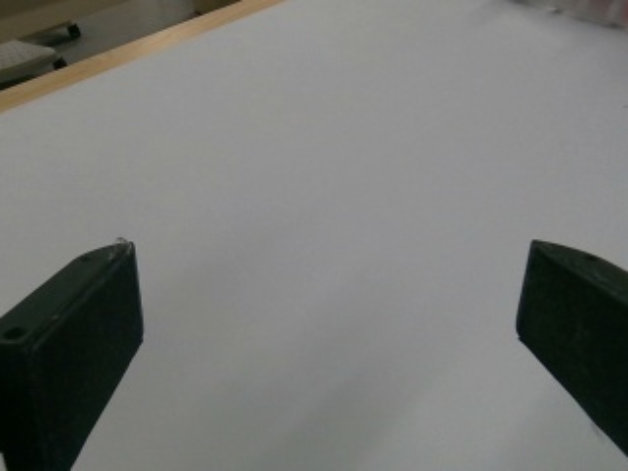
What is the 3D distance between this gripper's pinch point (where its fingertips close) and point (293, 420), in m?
0.088

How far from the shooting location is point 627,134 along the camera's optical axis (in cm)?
28.4

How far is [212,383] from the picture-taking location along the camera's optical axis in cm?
17.8

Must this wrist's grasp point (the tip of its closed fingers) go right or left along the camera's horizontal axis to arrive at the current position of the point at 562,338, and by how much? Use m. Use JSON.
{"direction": "right", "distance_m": 0.047}

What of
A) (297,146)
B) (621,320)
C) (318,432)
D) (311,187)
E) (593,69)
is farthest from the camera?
(593,69)

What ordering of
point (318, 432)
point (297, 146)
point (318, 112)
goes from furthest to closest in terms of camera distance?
1. point (318, 112)
2. point (297, 146)
3. point (318, 432)

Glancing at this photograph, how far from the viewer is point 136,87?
0.344 meters

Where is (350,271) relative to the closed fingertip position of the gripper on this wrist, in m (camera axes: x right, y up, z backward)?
(0.016, -0.012, -0.104)

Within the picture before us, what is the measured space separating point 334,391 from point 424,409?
36mm

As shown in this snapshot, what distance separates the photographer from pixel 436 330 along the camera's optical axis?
0.194m

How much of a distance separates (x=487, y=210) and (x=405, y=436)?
13.3cm

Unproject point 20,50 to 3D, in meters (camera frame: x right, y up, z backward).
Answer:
(-1.081, 0.685, -1.472)

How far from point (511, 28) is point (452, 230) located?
0.858 ft

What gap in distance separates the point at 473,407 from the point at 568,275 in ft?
0.352

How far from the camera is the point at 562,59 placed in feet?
1.149

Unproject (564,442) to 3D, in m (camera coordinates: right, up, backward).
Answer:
(0.092, -0.077, -0.164)

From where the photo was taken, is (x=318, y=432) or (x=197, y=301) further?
(x=197, y=301)

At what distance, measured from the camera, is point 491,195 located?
0.250 metres

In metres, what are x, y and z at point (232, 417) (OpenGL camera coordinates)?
(-0.033, -0.073, -0.169)

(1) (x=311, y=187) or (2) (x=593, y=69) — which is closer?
(1) (x=311, y=187)

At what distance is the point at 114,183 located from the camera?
0.870 ft

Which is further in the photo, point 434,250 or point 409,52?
point 409,52

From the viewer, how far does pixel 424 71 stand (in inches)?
13.60

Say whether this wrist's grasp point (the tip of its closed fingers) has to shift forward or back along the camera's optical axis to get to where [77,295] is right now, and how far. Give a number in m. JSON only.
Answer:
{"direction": "back", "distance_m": 0.044}

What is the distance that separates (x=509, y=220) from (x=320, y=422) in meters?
0.148

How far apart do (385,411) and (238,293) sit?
8.6 centimetres

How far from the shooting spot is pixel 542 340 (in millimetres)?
92
